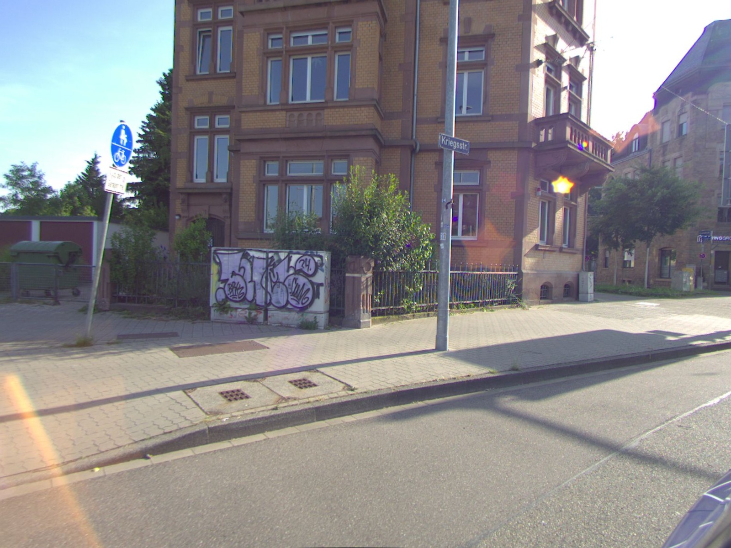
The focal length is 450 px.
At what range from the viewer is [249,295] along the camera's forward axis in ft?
28.2

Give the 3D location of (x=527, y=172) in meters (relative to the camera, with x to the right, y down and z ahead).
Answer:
(4.84, -2.94, 13.69)

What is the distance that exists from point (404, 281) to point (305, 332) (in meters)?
2.83

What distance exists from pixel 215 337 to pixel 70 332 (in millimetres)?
2397

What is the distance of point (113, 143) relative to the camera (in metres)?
5.67

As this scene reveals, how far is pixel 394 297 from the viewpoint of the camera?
9.92 metres

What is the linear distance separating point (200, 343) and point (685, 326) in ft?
33.9

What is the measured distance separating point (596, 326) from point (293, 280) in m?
6.40

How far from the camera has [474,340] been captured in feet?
25.0

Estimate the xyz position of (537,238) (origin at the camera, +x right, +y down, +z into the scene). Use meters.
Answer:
(5.40, -1.08, 14.38)

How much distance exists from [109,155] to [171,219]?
10.8 m

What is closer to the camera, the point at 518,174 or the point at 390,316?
the point at 390,316

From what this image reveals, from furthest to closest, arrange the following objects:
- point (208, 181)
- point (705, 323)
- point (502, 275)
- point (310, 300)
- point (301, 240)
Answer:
point (208, 181)
point (502, 275)
point (705, 323)
point (301, 240)
point (310, 300)

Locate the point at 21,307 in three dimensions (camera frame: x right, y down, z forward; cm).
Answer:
(-748, 69, 968)

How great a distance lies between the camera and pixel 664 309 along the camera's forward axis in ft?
47.1

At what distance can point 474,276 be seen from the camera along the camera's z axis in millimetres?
13934

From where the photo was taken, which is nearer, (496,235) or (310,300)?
(310,300)

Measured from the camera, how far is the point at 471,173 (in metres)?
14.3

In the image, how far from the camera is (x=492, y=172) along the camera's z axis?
13.8 meters

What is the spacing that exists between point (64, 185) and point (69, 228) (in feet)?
131

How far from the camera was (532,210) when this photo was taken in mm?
14021

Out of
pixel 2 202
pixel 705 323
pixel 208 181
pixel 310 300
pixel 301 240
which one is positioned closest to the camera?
pixel 310 300

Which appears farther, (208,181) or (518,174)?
(208,181)
